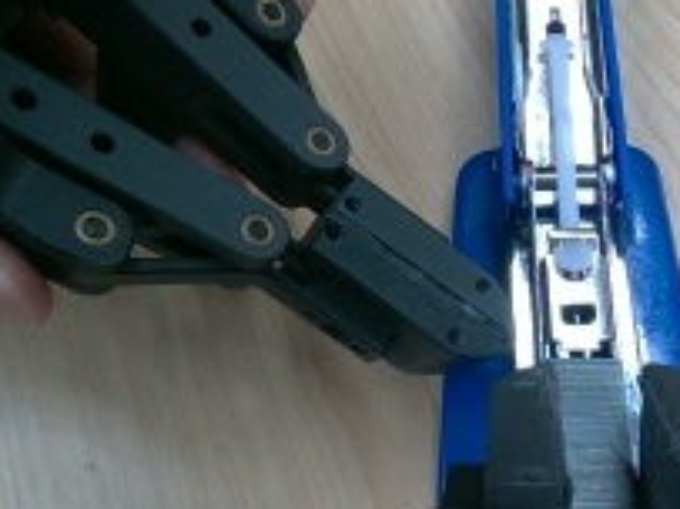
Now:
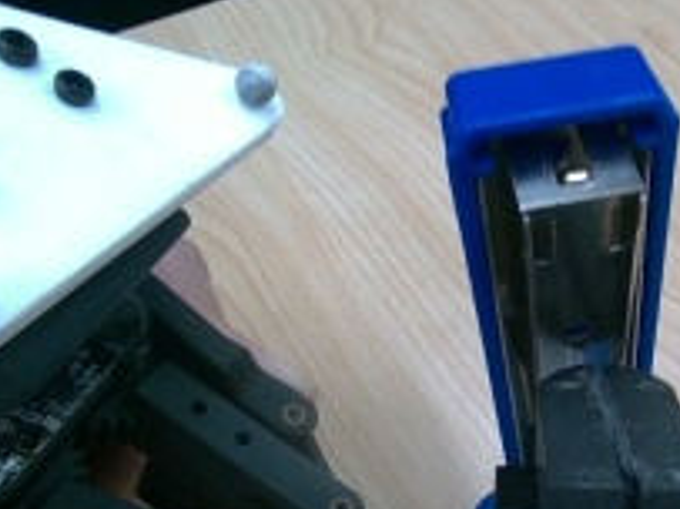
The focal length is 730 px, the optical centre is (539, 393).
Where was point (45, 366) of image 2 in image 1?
out of view
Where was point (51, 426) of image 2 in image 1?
out of view
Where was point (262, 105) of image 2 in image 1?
out of view
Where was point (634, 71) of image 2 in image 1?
out of view
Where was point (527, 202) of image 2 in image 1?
out of view
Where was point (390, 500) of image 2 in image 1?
[374, 149]
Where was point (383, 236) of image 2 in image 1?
out of view
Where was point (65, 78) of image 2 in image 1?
out of view
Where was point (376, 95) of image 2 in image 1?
out of view
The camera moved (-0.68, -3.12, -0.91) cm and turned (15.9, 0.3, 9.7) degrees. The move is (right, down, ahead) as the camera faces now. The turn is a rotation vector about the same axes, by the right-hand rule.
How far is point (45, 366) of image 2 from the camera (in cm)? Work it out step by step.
In image 1: out of view, so can't triangulate
Depth by eye ≈ 9.5 cm
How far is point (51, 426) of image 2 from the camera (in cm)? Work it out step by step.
In image 1: out of view, so can't triangulate
Depth by eye ≈ 11.8 cm
